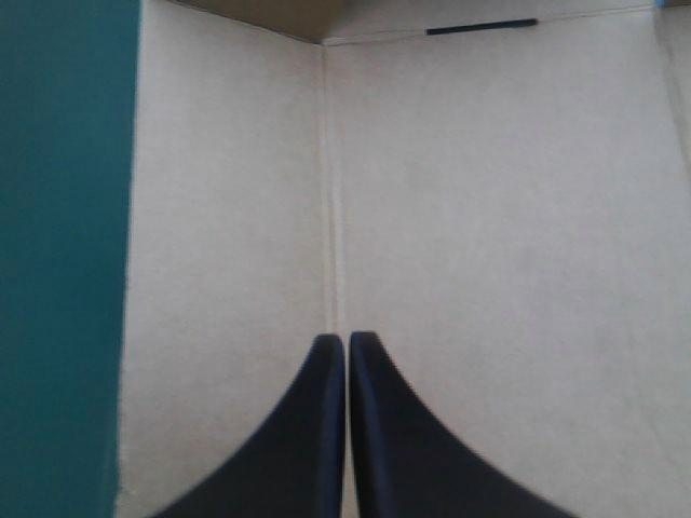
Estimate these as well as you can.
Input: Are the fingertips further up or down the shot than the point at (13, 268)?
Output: Down.
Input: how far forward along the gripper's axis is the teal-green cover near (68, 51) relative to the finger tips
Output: 10.0 in.
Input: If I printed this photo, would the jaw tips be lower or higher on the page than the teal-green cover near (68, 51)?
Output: Lower.
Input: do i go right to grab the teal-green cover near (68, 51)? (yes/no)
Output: No.
